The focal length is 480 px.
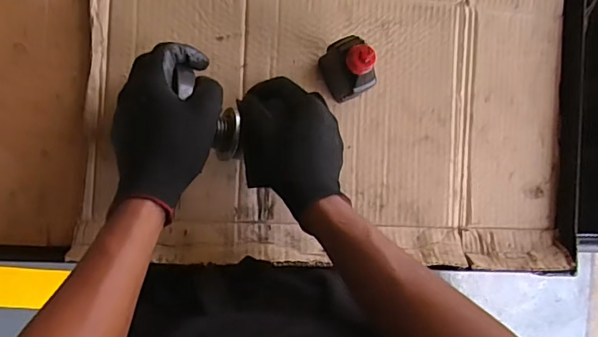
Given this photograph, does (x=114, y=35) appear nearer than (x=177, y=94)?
No

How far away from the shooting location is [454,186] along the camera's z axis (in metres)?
0.580

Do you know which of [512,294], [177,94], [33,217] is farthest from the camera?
[512,294]

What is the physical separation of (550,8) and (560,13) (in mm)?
15

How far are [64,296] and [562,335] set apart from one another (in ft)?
5.360

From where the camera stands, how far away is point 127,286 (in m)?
0.352

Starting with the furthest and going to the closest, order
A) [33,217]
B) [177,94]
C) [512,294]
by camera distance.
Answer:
[512,294] > [33,217] > [177,94]

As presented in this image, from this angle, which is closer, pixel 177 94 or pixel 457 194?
pixel 177 94

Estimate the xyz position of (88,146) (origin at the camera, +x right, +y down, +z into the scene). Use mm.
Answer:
(-229, -24, 522)

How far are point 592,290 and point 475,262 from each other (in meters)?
1.219

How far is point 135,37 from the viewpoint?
533 millimetres

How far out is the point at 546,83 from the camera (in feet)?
1.956

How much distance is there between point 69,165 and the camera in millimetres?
530

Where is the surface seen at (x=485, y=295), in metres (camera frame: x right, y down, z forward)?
(0.568, 0.385, 1.461)

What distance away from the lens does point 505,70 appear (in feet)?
1.931

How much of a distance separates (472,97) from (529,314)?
1.190 metres

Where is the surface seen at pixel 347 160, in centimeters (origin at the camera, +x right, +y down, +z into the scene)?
(5.7, -0.9, 56.5)

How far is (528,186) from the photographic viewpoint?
1.956 feet

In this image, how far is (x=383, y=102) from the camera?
57.0cm

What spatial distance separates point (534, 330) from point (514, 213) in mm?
1168

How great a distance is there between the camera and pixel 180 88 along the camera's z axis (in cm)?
43.8

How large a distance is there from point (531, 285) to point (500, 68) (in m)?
1.128

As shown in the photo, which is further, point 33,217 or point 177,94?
point 33,217
